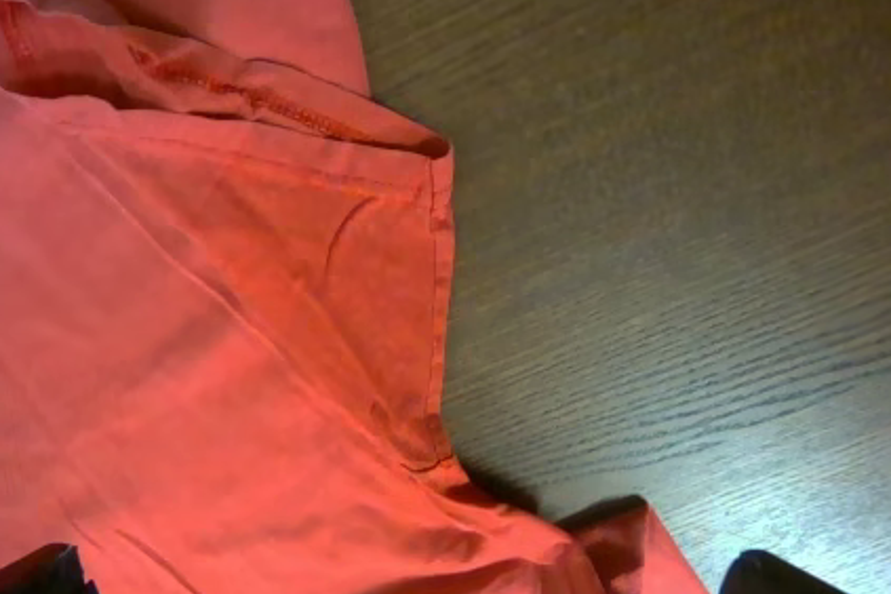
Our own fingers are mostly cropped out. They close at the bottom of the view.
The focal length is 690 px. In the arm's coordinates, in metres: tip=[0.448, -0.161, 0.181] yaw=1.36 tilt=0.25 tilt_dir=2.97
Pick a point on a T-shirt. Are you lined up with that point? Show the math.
T-shirt: pixel (93, 207)
Where the gripper would land: (409, 337)
Offset right in the image ~ -0.127 m
Offset up in the image ~ 0.052 m
Image right, in the arm's axes = (cos(yaw), sin(yaw)) = (cos(1.36), sin(1.36)) = (0.209, 0.978)
Image up, in the arm's axes = (-sin(yaw), cos(yaw)) = (-0.978, 0.209)
Move = offset right * image right + offset up * image up = -0.127 * (0.209, 0.978) + 0.052 * (-0.978, 0.209) = (-0.077, -0.113) m
Goal = tip + move = (0.448, -0.161) + (-0.077, -0.113) = (0.371, -0.274) m
Length of the move = sqrt((-0.077)**2 + (-0.113)**2) = 0.137 m
Lined up (within 0.02 m)? 0.137 >= 0.02, so no
